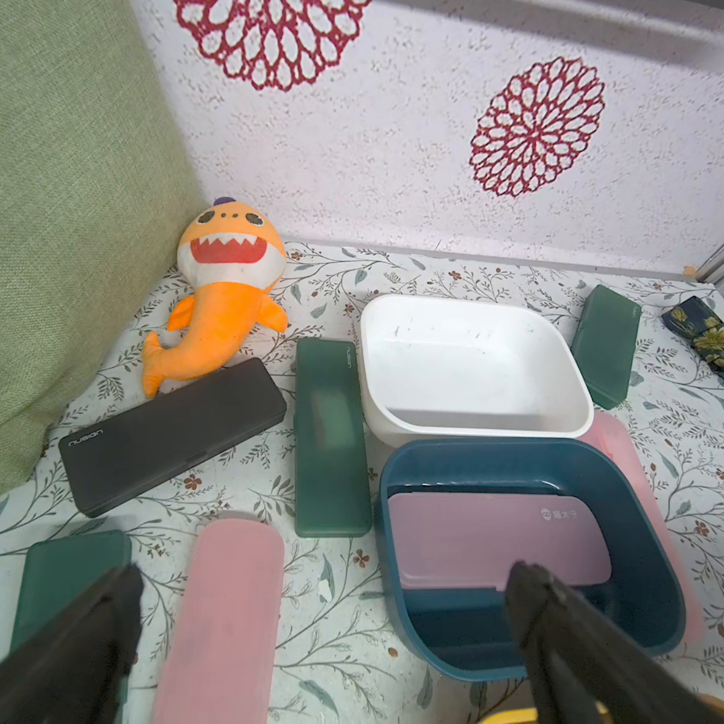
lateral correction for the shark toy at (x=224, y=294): Left
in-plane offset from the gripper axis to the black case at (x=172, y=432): 15 cm to the left, 14 cm down
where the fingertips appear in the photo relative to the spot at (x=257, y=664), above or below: Above
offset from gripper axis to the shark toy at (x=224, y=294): 11 cm to the left, 4 cm down
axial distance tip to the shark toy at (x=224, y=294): 34 cm
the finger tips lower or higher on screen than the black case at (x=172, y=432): Lower
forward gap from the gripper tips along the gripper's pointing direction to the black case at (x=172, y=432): 24 cm
